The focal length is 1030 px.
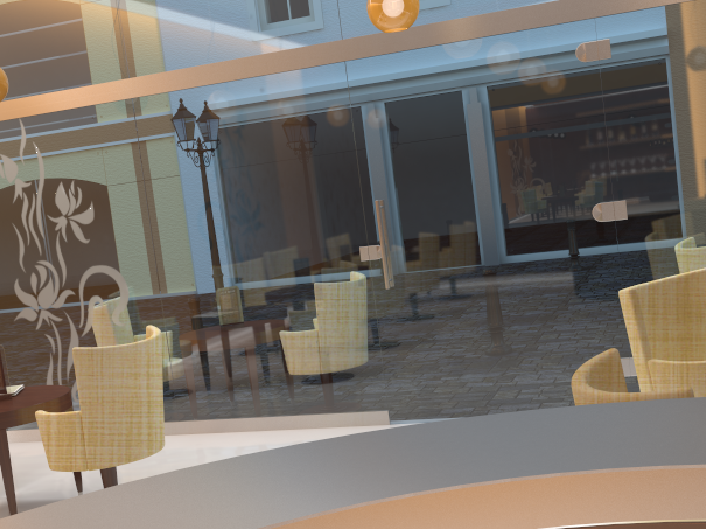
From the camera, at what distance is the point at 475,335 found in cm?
691

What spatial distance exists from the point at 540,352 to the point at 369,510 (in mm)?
5153

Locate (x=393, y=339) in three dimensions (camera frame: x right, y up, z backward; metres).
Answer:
(0.28, -0.51, -7.09)

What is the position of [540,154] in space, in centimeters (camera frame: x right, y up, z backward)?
(120, 70, -666)

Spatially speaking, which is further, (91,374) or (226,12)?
(226,12)

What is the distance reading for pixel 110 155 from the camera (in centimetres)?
761

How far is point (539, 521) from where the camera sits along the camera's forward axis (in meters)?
1.82

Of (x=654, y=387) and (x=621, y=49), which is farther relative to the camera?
(x=621, y=49)

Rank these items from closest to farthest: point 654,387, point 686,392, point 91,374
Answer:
point 686,392
point 654,387
point 91,374

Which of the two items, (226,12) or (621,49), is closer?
(621,49)

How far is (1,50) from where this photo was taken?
7798 millimetres

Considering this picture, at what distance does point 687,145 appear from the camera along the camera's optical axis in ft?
20.9

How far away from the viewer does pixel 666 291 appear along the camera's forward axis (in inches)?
209

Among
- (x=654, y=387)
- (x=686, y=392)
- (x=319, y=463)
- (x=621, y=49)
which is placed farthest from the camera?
(x=621, y=49)

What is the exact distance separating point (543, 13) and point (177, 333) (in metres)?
3.40

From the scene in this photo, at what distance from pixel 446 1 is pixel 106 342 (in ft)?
11.6

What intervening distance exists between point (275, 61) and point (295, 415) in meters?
2.48

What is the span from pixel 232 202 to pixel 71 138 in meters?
1.38

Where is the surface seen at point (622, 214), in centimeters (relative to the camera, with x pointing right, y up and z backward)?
(169, 31, -654)

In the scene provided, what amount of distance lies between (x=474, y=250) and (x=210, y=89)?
85.9 inches

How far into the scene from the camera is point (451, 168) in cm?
684

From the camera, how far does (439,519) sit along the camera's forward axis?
181 cm

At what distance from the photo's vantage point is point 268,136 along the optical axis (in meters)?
7.21
